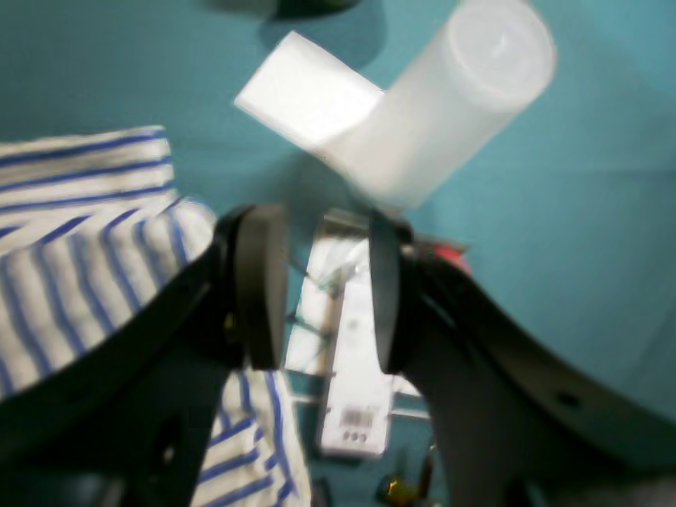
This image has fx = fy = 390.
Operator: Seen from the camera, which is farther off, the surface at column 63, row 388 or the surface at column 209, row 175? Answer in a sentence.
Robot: It would be the surface at column 209, row 175.
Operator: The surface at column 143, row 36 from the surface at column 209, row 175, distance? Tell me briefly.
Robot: Roughly 11.4cm in a straight line.
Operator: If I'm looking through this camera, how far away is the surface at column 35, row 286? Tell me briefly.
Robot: 22.5cm from the camera.
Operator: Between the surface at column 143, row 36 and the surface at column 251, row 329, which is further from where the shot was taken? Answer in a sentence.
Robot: The surface at column 143, row 36 is further.
